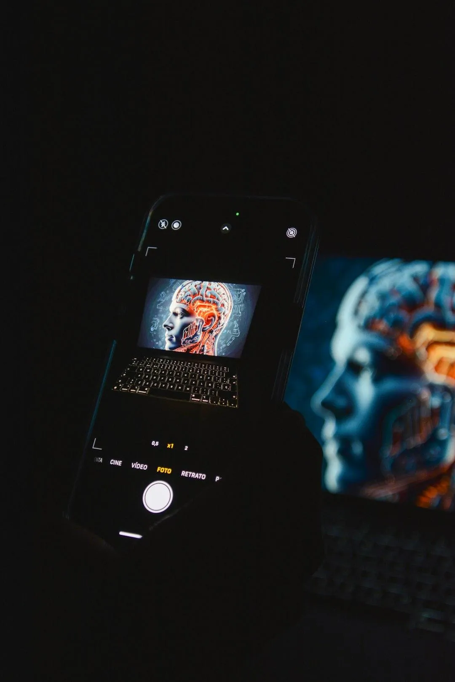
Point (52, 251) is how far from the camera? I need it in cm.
about 27.5 centimetres
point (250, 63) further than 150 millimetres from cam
yes
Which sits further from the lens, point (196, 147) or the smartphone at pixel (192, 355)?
point (196, 147)
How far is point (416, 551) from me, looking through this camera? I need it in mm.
about 276 millimetres
